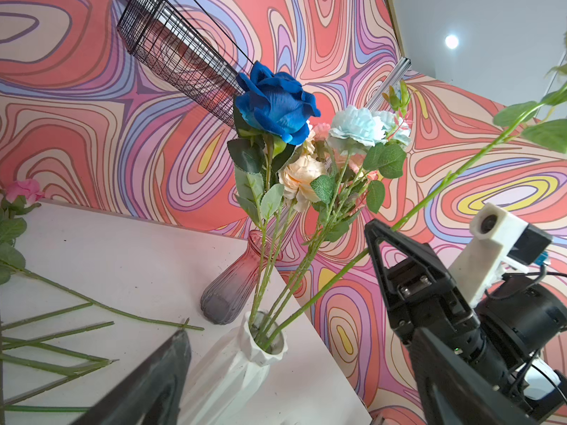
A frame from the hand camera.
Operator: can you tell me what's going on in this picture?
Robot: a tabletop with flowers in a white vase and more stems lying to the left, with a black robot gripper on the right and a colourful swirly pattern behind.
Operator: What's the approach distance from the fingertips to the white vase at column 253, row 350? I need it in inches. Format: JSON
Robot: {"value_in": 4.7}
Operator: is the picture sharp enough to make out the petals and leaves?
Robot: yes, it's fairly sharp and the petals and leaves show up clearly.
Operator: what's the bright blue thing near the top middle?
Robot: a blue rose, probably artificial
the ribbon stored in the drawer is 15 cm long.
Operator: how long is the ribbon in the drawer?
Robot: the ribbon is 15 cm long.
